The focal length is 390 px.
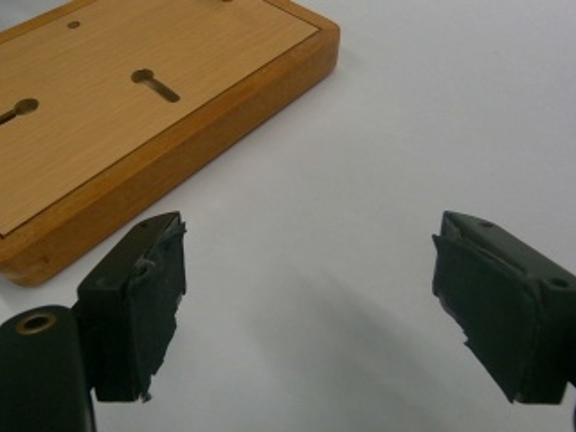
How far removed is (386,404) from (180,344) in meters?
0.066

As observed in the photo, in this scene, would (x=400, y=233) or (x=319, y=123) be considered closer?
(x=400, y=233)

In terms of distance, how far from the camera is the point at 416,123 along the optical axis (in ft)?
0.589

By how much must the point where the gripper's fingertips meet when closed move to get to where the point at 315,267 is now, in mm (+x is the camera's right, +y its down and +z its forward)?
(4, 12, 28)

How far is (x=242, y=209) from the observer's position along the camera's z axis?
0.155 m

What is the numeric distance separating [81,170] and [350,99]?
12.1 centimetres

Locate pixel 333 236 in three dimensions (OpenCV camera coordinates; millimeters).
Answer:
(17, 8, 148)

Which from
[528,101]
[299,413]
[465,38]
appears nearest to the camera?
[299,413]

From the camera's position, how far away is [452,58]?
20.5 cm

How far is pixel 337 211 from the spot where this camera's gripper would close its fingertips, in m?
0.044

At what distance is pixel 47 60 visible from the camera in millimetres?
170

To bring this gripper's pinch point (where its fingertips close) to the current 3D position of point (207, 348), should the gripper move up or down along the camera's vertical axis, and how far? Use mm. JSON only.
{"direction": "down", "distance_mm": 36}

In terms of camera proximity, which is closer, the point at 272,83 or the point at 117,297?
the point at 117,297

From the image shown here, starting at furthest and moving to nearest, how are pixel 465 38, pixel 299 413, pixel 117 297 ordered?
pixel 465 38 → pixel 299 413 → pixel 117 297

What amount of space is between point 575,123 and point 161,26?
0.644ft

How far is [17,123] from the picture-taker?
0.485 ft

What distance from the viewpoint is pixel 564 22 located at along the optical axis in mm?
223

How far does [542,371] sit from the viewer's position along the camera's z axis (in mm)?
69

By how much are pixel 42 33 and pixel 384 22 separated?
0.584 ft

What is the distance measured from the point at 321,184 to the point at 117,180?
0.077m

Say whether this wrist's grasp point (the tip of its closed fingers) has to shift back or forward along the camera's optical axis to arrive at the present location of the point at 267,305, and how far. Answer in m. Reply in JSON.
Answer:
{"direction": "forward", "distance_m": 0.021}

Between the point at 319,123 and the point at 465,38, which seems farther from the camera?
the point at 465,38

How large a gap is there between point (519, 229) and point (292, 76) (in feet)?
0.362

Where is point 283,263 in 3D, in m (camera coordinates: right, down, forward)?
(-0.002, 0.017, 0.142)

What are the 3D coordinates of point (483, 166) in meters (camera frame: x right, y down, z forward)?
(0.081, -0.021, 0.165)

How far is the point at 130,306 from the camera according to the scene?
0.066 metres

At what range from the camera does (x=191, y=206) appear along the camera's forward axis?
155mm
